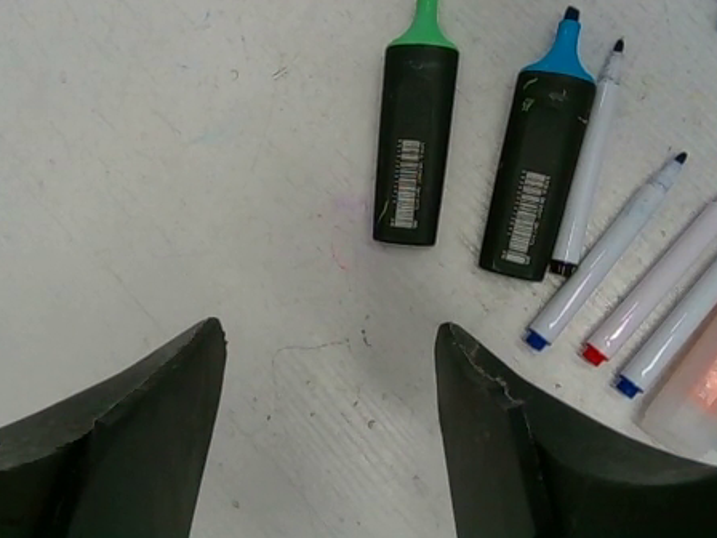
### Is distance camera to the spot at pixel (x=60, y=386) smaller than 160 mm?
No

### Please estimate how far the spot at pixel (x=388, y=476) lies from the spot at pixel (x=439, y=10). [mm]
~182 mm

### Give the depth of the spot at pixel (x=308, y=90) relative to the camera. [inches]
~9.9 in

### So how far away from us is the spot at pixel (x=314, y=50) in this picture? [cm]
~25.2 cm

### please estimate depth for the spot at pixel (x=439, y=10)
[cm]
~24.3 cm

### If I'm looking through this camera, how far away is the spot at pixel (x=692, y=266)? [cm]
~22.3 cm

